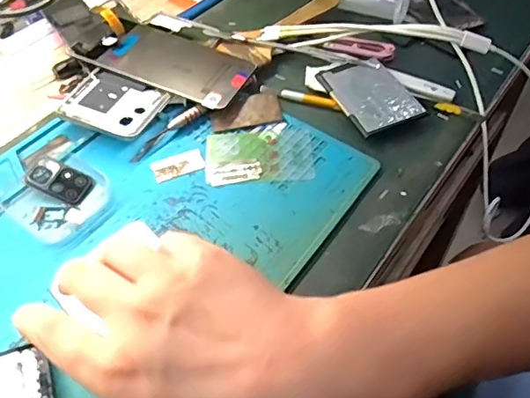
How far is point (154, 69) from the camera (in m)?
0.47
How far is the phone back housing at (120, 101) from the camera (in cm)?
43.5
